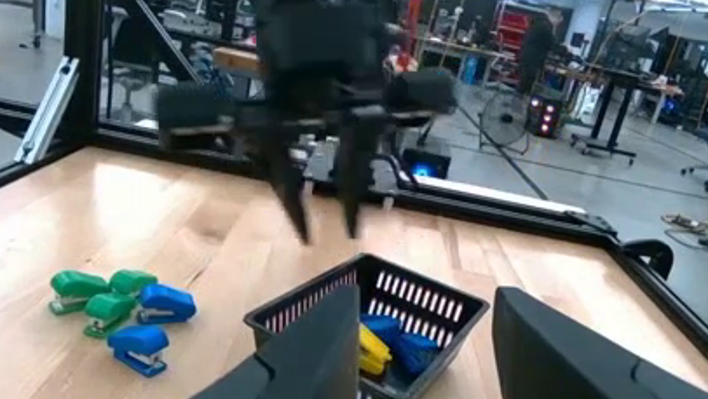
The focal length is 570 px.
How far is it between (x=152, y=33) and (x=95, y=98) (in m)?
0.114

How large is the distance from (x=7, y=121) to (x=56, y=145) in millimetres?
102

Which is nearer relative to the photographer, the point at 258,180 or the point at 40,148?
the point at 40,148

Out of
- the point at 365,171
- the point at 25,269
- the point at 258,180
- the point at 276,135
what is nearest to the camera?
the point at 276,135

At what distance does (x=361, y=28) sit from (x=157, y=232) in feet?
1.055

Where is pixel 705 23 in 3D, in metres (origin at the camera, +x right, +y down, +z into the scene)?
(2.852, -1.428, 4.471)

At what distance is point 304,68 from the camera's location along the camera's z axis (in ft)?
1.117

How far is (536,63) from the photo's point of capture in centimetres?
457.7

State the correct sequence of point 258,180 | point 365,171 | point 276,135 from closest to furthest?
1. point 276,135
2. point 365,171
3. point 258,180

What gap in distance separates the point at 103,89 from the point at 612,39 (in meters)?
4.685

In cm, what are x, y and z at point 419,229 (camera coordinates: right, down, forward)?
(8.2, 3.7, 69.8)

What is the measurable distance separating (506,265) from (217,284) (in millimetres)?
333

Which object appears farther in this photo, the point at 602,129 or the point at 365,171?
the point at 602,129

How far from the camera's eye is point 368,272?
18.10 inches

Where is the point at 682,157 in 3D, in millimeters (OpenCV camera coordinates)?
(2799, -356, 4677)

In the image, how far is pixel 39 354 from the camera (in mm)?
356

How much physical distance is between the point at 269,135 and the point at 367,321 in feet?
0.553

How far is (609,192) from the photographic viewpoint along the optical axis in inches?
149.48

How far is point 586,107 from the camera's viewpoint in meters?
4.783

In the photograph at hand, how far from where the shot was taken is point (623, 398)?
0.062 m

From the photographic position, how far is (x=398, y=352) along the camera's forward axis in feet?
1.336

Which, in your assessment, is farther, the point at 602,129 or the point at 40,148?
the point at 602,129

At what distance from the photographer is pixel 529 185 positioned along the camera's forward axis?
3.470m
